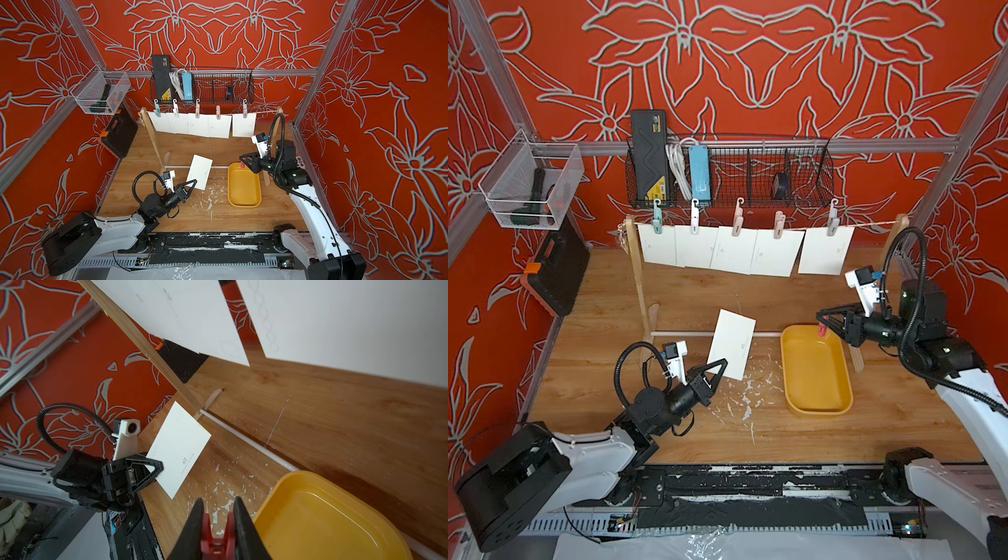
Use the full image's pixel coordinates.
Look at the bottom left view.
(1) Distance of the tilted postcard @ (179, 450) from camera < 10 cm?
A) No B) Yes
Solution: A)
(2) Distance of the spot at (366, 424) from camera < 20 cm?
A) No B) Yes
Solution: A)
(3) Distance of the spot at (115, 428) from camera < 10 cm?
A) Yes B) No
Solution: B)
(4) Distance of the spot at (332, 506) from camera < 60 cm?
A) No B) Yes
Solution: B)
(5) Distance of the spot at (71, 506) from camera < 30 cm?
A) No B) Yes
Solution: A)
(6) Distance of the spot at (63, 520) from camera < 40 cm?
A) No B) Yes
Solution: A)
